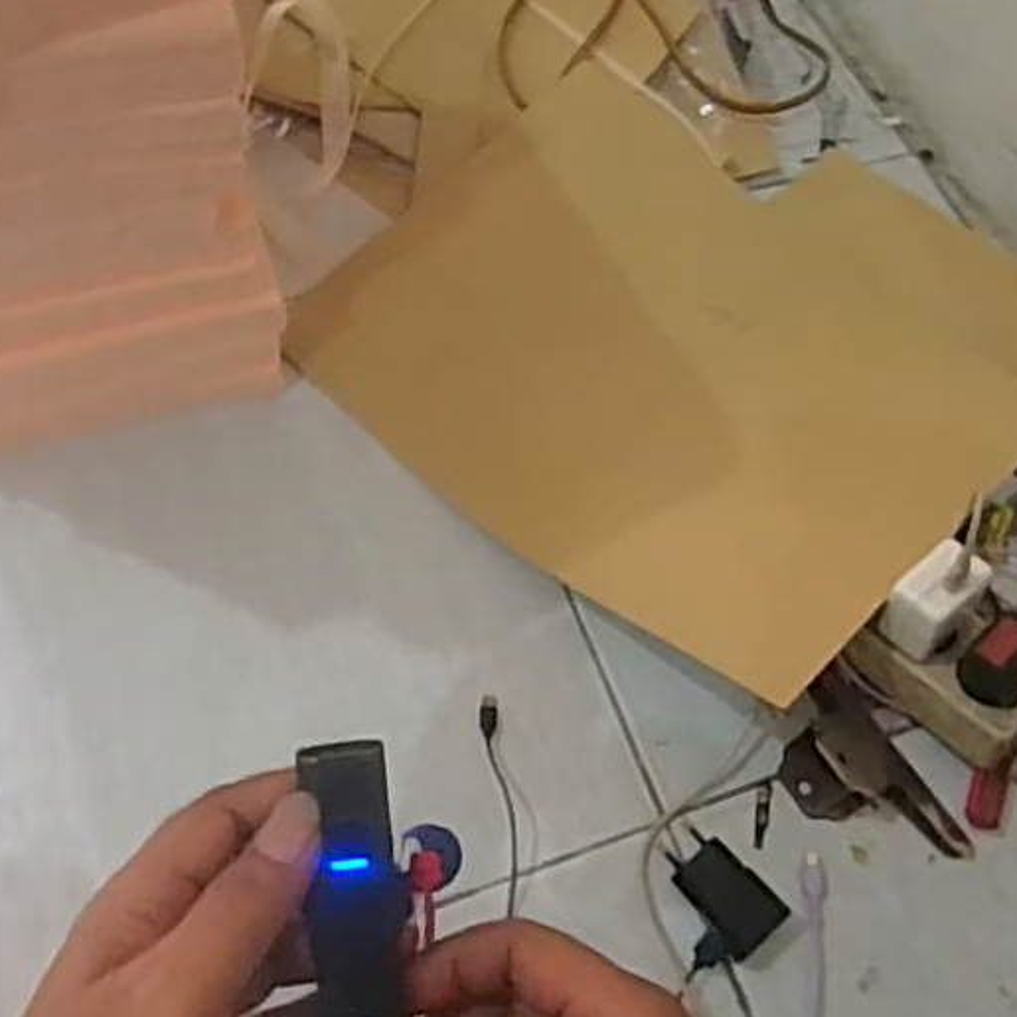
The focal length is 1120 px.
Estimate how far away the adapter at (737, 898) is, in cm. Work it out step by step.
Endpoints: (715, 837), (741, 964)
Real size ≈ 6.7 cm
Size in the image = √((741 − 715)² + (964 − 837)²) = 130 px
Distance = focal length × real size / size in the image = 1120 × 6.7 / 130 = 57.7 cm
